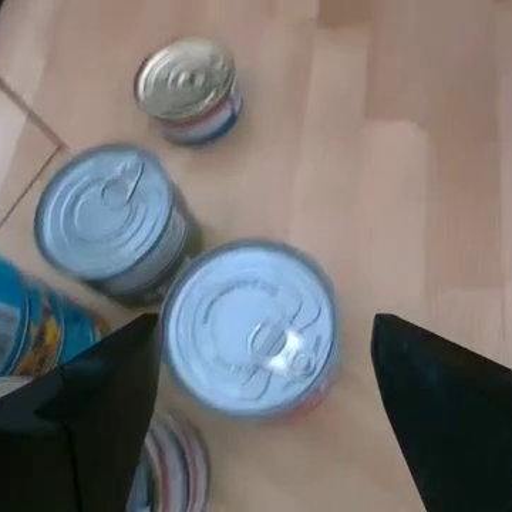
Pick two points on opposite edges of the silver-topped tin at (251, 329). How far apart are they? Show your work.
Actual span: about 7.6 cm
Endpoints: (248, 415), (255, 241)
Span in pixels = sqrt((255 - 248)^2 + (415 - 241)^2) = 174 px
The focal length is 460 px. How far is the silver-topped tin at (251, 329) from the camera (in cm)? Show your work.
Depth = focal length * actual span / span in pixels = 460 * 7.6 / 174 = 20.1 cm
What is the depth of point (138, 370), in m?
0.09
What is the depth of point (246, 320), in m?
0.20
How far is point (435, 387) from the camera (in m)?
0.08
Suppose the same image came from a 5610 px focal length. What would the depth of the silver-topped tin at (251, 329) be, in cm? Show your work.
Depth = focal length * actual span / span in pixels = 5610 * 7.6 / 174 = 245.0 cm
